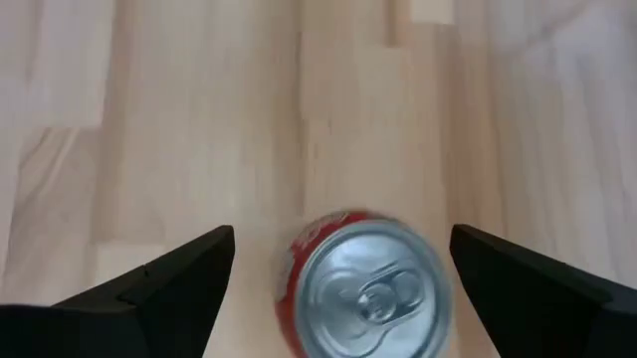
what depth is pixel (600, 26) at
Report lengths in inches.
The depth is 12.0 in.
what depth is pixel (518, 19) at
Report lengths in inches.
The depth is 11.5 in.
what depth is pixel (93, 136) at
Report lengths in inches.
The depth is 8.6 in.
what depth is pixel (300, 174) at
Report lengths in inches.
The depth is 9.3 in.
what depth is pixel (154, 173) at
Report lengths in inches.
The depth is 8.7 in.
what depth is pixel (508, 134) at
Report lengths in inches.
The depth is 10.6 in.
